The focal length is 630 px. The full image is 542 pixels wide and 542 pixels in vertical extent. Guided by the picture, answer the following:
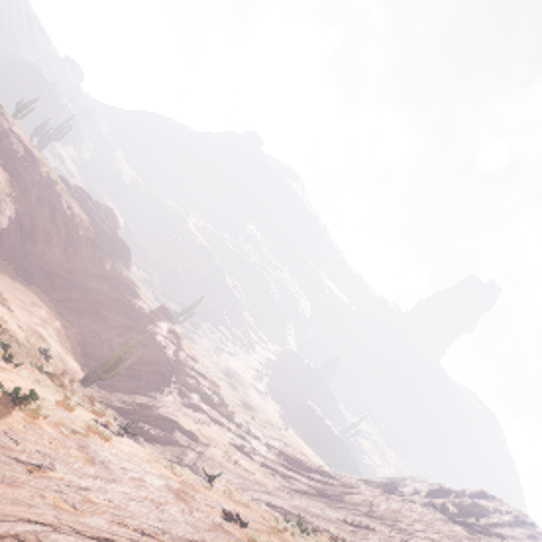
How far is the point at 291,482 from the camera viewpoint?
46.0 m

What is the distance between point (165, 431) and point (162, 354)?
15.8m

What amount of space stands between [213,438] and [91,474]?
35222 millimetres

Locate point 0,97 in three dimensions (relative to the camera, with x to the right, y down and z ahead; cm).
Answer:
(-3395, -2065, 8323)

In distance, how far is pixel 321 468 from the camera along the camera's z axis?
5292cm

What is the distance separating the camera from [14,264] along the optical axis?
52.3 m

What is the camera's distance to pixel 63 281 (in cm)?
5586

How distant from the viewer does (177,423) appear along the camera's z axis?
40.7 meters

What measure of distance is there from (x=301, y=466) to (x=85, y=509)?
145 feet

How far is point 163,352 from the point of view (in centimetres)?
5482

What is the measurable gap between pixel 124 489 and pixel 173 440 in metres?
29.5

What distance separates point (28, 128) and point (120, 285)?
34.0 m

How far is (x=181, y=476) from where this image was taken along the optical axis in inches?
505

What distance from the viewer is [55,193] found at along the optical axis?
2380 inches

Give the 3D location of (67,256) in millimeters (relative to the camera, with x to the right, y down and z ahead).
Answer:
(-18642, -919, 57961)

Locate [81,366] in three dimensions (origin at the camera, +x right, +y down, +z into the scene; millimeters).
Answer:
(-14538, 7437, 46827)

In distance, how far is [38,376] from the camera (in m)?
17.5
